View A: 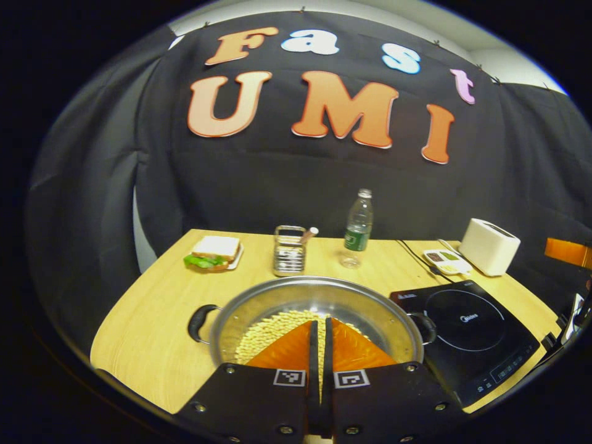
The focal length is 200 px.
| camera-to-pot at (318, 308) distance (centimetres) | 31.2 |
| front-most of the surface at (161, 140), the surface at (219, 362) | surface at (219, 362) |
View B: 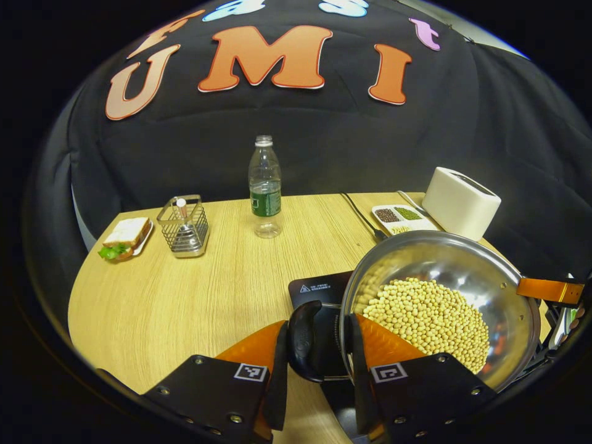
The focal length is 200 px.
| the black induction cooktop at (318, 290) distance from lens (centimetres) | 23.5 |
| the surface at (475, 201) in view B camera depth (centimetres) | 30.2 |
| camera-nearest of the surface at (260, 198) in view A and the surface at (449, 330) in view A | surface at (449, 330) in view A |
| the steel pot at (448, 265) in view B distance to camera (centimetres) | 21.1 |
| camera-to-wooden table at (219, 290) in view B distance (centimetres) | 29.9 |
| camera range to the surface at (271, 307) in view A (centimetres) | 29.5 |
